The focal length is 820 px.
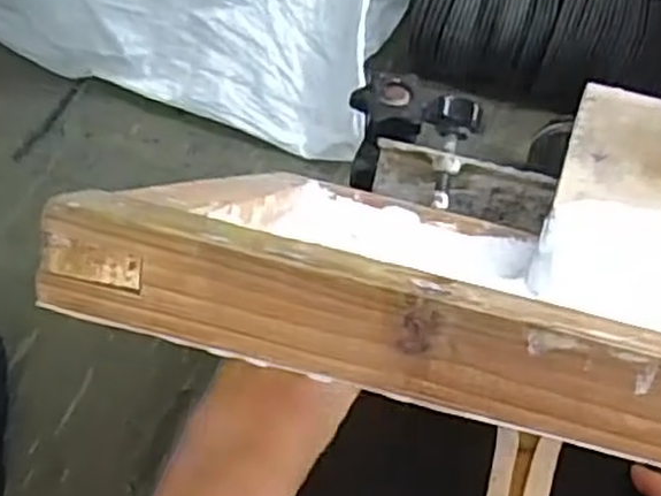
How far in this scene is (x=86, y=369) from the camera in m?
0.53

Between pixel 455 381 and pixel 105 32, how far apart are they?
517mm

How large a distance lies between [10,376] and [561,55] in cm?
48.3

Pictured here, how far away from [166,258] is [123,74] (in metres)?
0.50

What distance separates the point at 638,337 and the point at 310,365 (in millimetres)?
91

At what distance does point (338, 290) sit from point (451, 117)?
0.837 ft

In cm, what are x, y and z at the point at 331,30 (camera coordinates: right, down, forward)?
(0.4, -16.0, 64.3)

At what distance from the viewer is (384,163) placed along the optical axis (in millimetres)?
491

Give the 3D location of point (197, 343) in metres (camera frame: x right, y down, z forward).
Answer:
(-0.037, 0.027, 0.232)

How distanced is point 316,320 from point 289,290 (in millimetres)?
11

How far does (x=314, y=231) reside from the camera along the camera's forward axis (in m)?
0.45

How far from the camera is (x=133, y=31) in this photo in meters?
0.66

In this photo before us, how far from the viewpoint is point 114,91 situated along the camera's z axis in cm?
71.0

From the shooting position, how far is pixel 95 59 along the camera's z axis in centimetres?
67.7

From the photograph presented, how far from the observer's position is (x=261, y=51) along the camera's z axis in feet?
2.17

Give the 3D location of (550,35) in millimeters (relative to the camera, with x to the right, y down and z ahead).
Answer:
(182, -172, 682)

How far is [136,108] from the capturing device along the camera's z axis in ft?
2.30

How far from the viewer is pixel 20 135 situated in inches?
26.37
